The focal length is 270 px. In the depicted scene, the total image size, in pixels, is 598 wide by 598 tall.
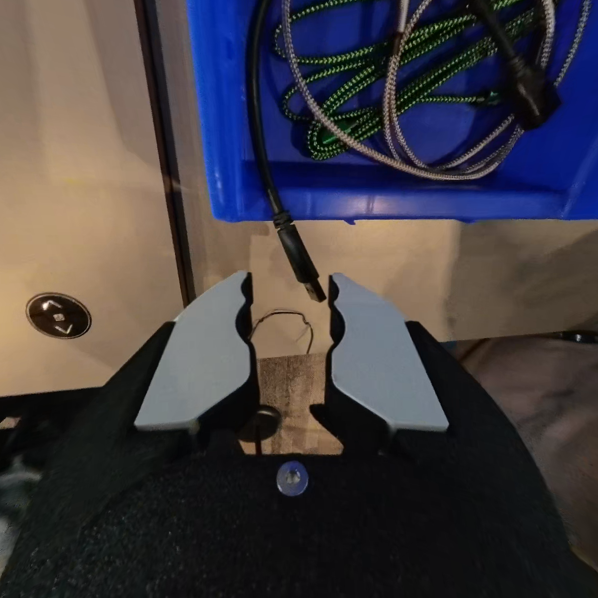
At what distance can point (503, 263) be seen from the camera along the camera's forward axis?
0.24 m

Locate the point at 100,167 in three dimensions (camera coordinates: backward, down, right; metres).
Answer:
(-0.136, -0.069, -0.104)

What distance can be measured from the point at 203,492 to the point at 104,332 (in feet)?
0.59

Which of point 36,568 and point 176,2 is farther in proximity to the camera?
point 176,2

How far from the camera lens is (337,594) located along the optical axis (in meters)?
0.04

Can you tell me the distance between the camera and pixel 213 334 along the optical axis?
0.09 metres

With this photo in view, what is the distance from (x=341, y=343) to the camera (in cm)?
8.3

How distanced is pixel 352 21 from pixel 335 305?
0.15 meters

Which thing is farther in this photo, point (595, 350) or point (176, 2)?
point (595, 350)

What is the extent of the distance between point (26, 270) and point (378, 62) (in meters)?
0.23

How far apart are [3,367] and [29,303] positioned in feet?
0.19

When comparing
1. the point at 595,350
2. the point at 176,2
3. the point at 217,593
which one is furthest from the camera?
the point at 595,350

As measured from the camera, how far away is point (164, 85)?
13.3 centimetres

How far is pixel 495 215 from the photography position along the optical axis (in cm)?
15.6

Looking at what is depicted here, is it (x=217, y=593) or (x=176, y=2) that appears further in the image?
(x=176, y=2)

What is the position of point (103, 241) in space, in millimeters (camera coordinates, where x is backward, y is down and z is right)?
(-153, -34, -115)

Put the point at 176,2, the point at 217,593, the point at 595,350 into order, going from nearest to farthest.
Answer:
1. the point at 217,593
2. the point at 176,2
3. the point at 595,350

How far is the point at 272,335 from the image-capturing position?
8.88 inches

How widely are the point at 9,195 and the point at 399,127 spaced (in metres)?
0.21

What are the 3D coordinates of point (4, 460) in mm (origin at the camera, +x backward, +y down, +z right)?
(-336, 208, -378)

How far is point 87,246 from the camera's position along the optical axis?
0.501 feet

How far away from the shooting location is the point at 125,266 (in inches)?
6.40

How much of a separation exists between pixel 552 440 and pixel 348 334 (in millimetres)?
396
